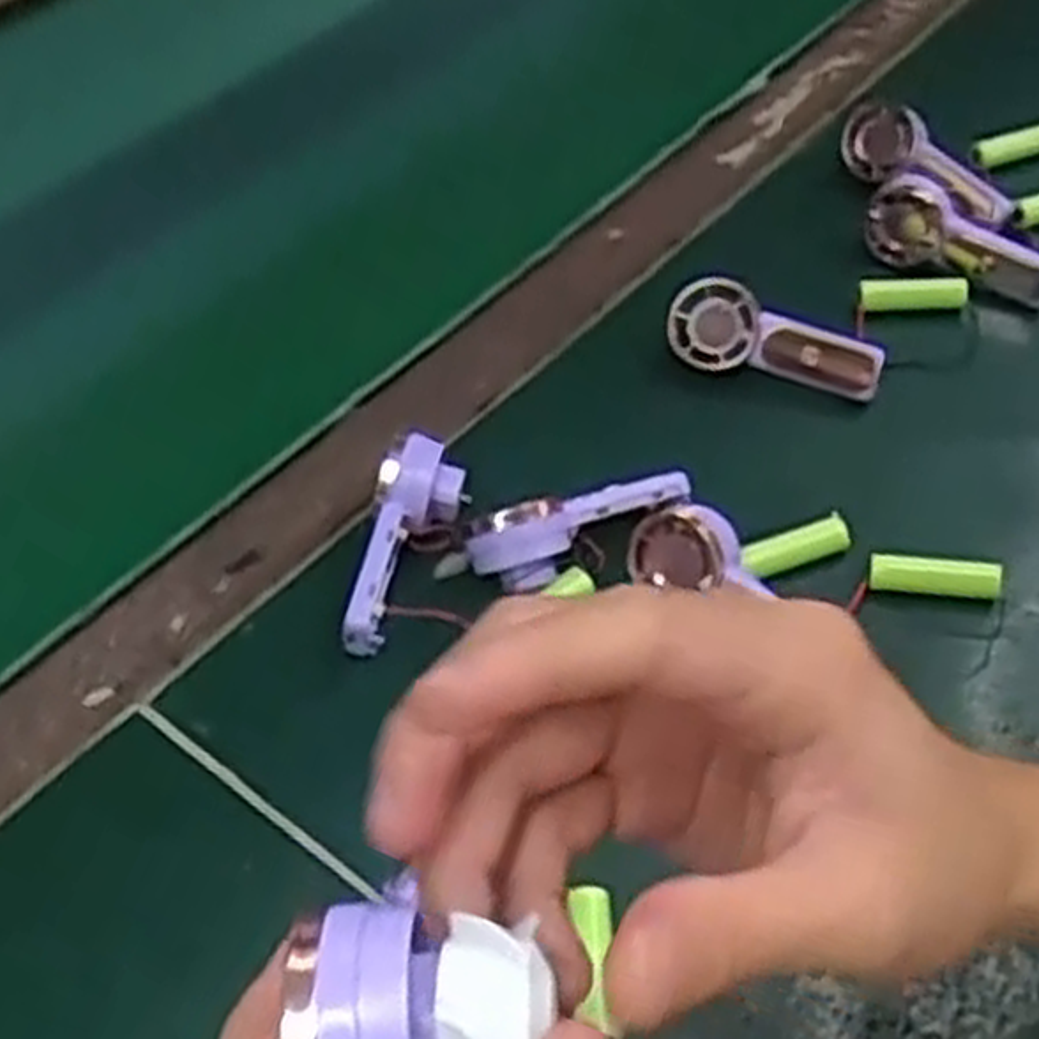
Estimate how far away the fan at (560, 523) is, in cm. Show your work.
Opposite edges: (469, 566), (692, 490)
True span ~ 9.3 cm
Span in pixels = sqrt((692 - 469)**2 + (566 - 490)**2) = 236 px
Focal length ~ 1410 px
Depth = focal length * true span / span in pixels = 1410 * 9.3 / 236 = 55.6 cm
